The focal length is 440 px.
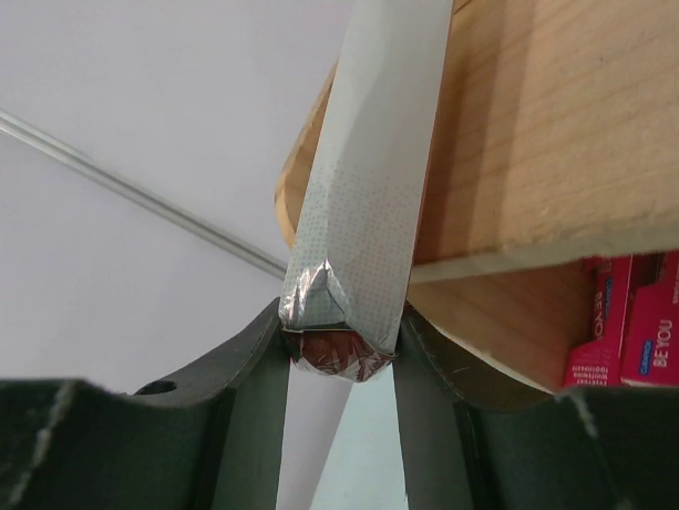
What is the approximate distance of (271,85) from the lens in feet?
1.432

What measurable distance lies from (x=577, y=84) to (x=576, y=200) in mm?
50

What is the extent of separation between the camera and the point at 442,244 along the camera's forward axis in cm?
16.4

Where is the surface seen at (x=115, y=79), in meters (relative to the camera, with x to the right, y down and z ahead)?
(-0.276, -0.216, 0.533)

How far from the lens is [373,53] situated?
15.1cm

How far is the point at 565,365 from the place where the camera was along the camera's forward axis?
0.958 ft

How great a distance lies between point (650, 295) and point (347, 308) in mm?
241

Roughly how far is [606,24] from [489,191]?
2.70 inches

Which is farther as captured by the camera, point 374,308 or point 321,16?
point 321,16

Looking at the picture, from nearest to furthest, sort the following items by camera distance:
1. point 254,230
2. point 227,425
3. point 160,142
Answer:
point 227,425 < point 160,142 < point 254,230

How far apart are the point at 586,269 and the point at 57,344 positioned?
800 mm

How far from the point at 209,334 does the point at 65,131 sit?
43.7 cm

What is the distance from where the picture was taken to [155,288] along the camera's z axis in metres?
0.828

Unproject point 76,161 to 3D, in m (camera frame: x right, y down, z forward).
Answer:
(-0.472, -0.168, 0.779)

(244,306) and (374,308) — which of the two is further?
(244,306)

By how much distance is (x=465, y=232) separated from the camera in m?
0.156

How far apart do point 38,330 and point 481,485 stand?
85.8 cm

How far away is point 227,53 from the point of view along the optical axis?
1.374 ft

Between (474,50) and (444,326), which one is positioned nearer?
(474,50)

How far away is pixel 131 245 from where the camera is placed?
81.8 centimetres

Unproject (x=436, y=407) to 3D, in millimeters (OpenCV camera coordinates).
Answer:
(16, 25, 72)

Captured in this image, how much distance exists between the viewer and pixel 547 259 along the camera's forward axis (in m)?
0.131

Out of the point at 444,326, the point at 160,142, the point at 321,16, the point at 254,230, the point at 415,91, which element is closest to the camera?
the point at 415,91
